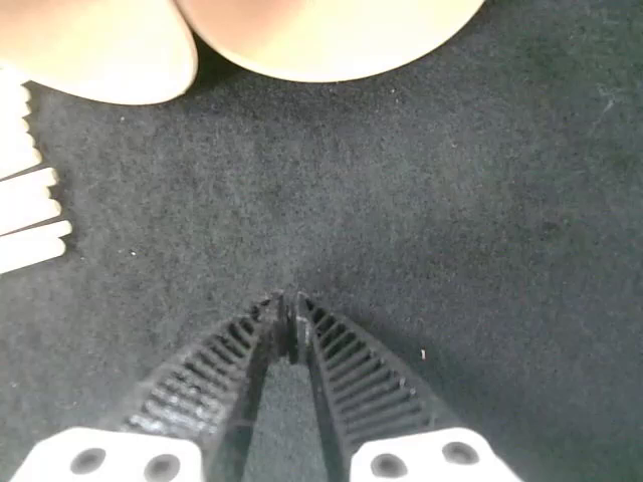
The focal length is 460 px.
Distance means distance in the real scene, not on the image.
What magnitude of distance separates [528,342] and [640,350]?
0.094 feet

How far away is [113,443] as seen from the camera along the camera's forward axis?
7.5cm

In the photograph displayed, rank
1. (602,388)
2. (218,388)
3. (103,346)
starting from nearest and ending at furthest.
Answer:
1. (218,388)
2. (602,388)
3. (103,346)

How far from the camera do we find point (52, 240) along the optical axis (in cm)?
14.6

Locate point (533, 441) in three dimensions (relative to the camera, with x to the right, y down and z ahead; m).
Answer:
(0.057, 0.054, 0.120)

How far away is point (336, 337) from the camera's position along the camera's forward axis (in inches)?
4.31

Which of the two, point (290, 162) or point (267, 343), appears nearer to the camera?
point (267, 343)

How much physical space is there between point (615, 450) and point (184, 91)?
0.529ft

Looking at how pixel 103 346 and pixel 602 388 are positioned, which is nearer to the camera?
pixel 602 388

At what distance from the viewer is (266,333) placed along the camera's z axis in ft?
0.361

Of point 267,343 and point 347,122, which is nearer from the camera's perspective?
point 267,343

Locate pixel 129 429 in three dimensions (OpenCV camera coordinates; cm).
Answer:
(-3.4, 3.5, 8.2)

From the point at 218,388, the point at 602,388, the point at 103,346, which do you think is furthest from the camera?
the point at 103,346

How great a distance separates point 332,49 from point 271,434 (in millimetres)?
113

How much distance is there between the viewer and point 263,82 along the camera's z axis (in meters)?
0.144

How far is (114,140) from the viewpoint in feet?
0.493

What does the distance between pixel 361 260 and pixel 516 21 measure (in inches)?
3.44

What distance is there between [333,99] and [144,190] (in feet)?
0.219

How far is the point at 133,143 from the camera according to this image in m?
0.150

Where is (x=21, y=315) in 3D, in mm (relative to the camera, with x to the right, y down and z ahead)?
(-95, 26, 147)

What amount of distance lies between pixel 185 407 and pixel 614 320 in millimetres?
110

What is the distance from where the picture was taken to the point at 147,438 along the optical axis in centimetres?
7.7

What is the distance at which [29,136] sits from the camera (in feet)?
0.497
